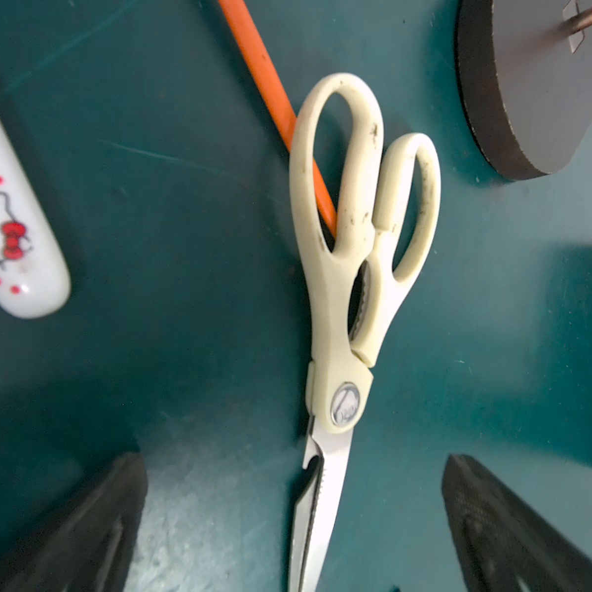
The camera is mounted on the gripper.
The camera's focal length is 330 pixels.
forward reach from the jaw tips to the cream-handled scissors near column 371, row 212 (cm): 5.9
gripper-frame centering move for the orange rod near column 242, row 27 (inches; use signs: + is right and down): (-0.6, -4.3)
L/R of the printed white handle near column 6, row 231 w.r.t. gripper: left
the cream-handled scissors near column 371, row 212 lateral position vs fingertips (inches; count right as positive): 1.1
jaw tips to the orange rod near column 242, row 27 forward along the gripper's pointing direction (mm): 63
